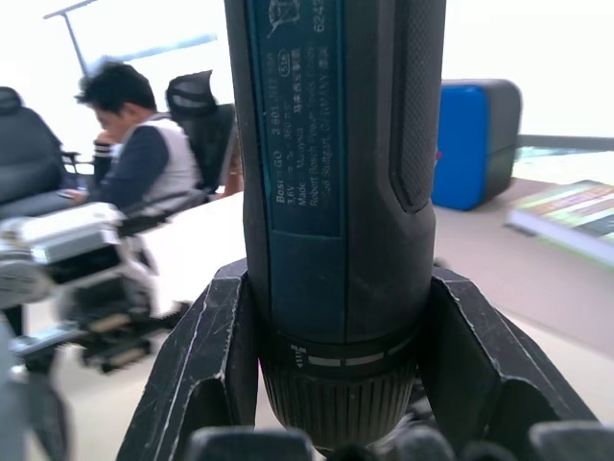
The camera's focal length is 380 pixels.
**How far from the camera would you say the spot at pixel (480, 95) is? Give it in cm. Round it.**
About 48 centimetres.

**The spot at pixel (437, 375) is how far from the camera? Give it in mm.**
It's 74 millimetres away.

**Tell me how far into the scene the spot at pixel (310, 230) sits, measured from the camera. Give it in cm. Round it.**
Somewhere near 6 centimetres.

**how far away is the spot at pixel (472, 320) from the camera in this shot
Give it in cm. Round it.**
Around 6 centimetres.

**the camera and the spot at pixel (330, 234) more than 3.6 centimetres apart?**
yep

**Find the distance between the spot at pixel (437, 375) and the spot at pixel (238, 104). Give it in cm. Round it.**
The distance is about 6 centimetres.

